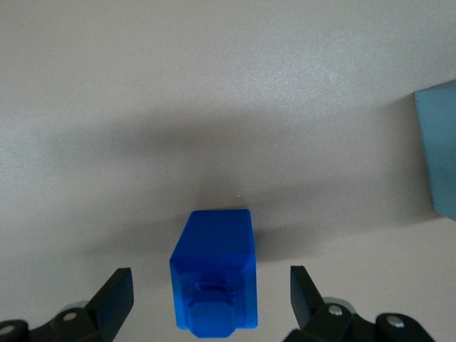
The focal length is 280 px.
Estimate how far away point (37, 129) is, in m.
0.20
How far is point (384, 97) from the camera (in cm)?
18.8
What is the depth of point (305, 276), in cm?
12.4
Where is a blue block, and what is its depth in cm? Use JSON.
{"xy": [214, 274], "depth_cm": 14.1}
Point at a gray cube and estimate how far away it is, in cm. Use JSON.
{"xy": [439, 149], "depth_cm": 17.5}
